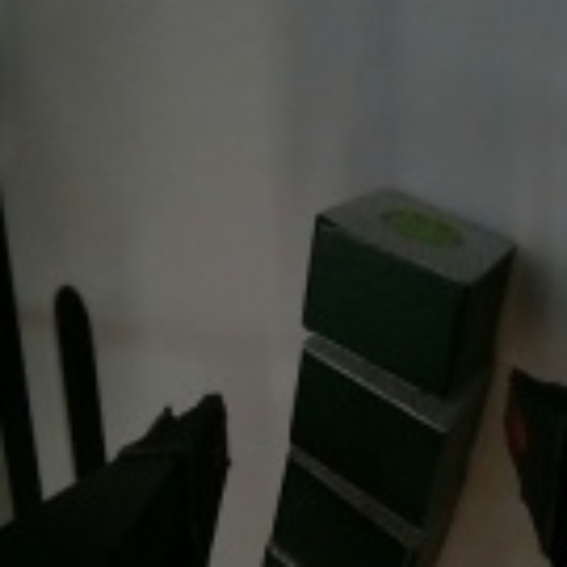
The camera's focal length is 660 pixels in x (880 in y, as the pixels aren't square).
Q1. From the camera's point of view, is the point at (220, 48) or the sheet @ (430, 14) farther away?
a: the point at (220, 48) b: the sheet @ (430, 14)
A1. a

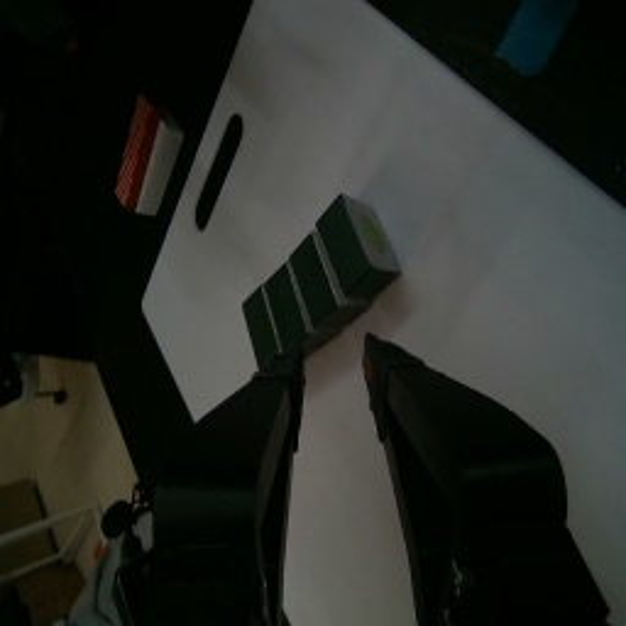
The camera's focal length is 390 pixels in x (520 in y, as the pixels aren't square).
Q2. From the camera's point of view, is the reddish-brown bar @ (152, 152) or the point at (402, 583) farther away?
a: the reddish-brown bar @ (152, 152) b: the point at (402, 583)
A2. a

